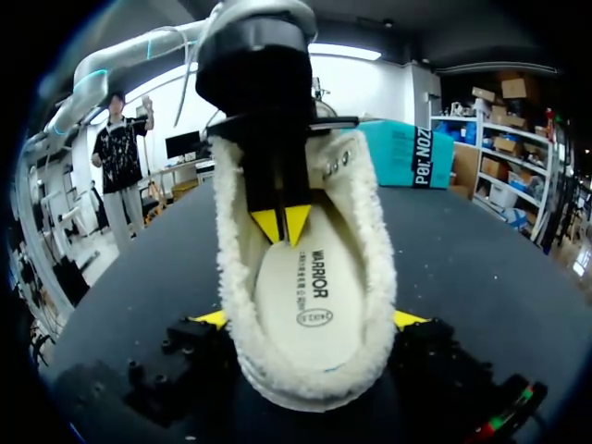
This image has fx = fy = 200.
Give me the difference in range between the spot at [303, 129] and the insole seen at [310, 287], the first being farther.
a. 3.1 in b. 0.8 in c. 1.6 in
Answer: b
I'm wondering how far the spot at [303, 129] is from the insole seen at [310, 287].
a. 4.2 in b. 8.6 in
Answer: a
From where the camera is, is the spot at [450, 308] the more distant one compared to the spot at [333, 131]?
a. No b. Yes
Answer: a
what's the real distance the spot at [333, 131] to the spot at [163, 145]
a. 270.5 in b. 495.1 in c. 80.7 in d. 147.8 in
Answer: d
